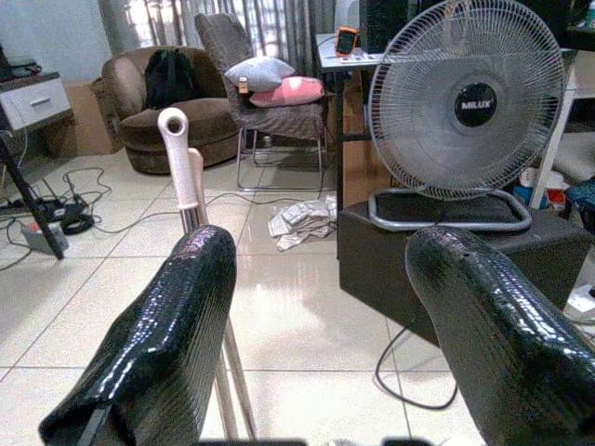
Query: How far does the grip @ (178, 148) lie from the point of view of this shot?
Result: Close to 39.4 centimeters.
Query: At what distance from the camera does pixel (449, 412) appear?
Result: About 86.7 centimeters from the camera.
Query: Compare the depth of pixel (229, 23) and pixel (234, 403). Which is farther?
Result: My answer is pixel (229, 23).
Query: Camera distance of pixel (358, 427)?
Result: Pixel (358, 427) sits about 86.0 centimeters away.
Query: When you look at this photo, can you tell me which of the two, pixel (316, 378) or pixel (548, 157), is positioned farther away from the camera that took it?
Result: Pixel (548, 157) is farther.
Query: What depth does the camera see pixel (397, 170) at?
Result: 93.9 centimeters.
